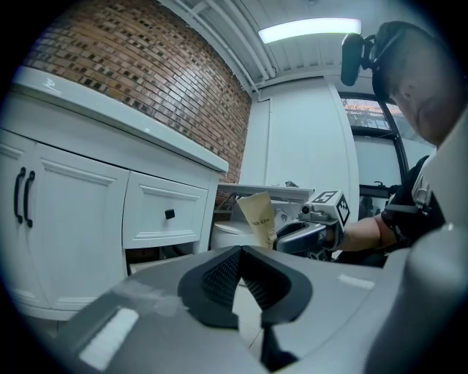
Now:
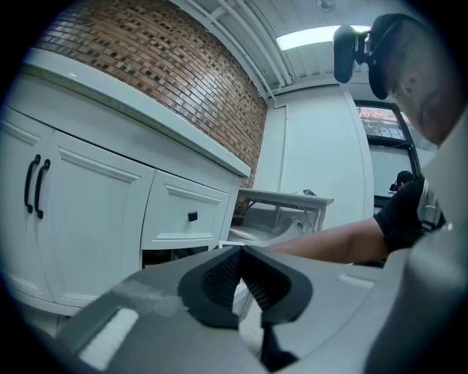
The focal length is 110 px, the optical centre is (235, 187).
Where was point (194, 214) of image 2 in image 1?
[171, 211]
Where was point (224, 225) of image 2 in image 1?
[205, 221]
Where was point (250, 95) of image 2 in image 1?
[233, 89]
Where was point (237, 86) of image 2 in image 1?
[218, 81]
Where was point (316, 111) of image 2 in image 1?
[300, 103]
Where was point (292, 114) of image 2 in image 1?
[276, 107]
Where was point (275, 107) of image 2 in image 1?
[259, 100]
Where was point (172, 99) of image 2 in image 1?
[150, 98]
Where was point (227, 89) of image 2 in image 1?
[208, 84]
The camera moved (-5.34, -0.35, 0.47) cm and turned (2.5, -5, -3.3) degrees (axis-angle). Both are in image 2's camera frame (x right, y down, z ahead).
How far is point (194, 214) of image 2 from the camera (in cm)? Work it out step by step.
Same point in image 1: (171, 211)
Lens distortion: too large to triangulate
Depth by eye ≈ 33.1 cm
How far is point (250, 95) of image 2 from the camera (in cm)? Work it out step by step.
Same point in image 1: (233, 89)
Lens distortion: too large to triangulate
Depth by eye ≈ 124.7 cm
